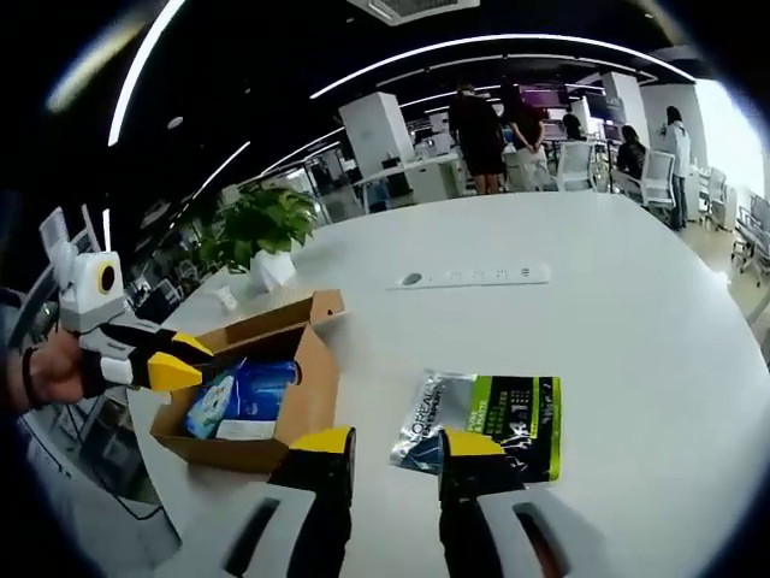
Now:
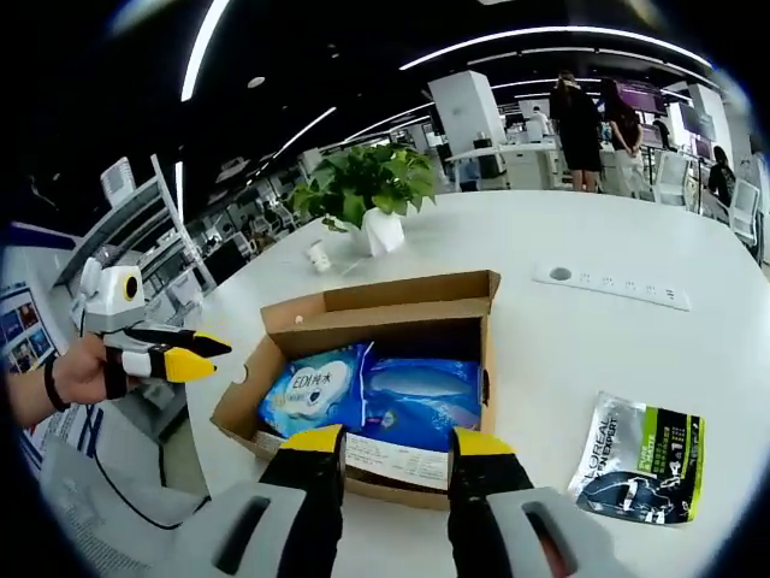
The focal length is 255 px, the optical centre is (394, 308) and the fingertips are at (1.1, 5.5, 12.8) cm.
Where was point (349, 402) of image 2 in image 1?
[231, 402]
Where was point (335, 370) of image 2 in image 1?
[227, 383]
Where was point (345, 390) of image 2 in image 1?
[229, 395]
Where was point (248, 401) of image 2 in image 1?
[175, 417]
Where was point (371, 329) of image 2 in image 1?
[243, 348]
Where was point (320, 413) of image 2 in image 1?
[217, 415]
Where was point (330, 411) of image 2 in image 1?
[222, 411]
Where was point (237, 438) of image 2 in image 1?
[171, 448]
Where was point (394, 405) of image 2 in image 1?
[255, 397]
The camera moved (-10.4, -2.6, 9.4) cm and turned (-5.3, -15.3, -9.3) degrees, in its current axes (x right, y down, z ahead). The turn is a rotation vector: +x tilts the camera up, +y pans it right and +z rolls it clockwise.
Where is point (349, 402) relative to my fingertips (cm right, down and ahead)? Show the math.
In image 1: (231, 402)
Lens distortion: too large to triangulate
Depth by eye ≈ 22.7 cm
Right of the camera ≈ -4.3 cm
Down from the camera ≈ 8.9 cm
From the fingertips = (right, down, depth) - fingertips = (-4.3, 8.9, 22.7) - (1.1, 5.5, 12.8) = (-5.4, 3.4, 9.9) cm
Between the fingers? no
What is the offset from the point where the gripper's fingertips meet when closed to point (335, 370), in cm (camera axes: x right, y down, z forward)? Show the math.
In image 1: (227, 383)
Lens distortion: too large to triangulate
Depth by eye ≈ 27.7 cm
Right of the camera ≈ -6.8 cm
Down from the camera ≈ 7.0 cm
From the fingertips = (right, down, depth) - fingertips = (-6.8, 7.0, 27.7) - (1.1, 5.5, 12.8) = (-7.9, 1.5, 14.9) cm
Between the fingers? no
